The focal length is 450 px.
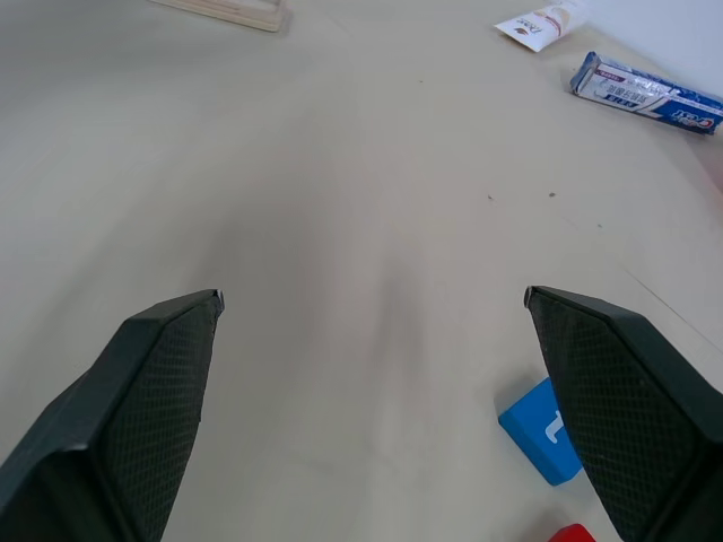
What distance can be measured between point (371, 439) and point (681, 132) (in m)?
0.439

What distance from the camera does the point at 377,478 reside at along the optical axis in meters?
0.148

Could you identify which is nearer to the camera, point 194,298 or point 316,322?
point 194,298

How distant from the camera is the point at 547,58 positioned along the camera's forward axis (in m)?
0.454

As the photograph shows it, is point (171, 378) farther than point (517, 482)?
No

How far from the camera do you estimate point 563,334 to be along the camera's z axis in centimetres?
8.8

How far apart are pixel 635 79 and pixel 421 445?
415mm

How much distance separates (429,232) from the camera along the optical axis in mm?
231

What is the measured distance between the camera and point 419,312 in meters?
0.196

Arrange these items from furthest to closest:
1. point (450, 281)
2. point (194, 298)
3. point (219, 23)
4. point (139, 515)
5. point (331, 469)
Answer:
1. point (219, 23)
2. point (450, 281)
3. point (331, 469)
4. point (194, 298)
5. point (139, 515)

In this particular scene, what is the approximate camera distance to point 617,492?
0.229ft

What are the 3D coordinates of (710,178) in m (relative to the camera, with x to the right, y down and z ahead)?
(0.289, -0.074, 0.358)

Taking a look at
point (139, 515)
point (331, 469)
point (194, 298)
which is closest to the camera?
point (139, 515)

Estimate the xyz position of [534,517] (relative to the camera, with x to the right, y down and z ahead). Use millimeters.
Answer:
(62, 85, 152)

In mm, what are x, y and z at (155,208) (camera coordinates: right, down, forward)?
(-89, -28, 197)

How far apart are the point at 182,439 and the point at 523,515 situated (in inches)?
5.02

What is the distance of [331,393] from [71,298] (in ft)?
0.331

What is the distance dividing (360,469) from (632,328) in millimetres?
105

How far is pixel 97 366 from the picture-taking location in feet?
0.210

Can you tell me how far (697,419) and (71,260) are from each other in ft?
0.633

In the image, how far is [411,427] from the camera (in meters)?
0.162

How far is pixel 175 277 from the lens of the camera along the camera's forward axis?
176mm

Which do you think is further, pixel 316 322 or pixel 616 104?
pixel 616 104
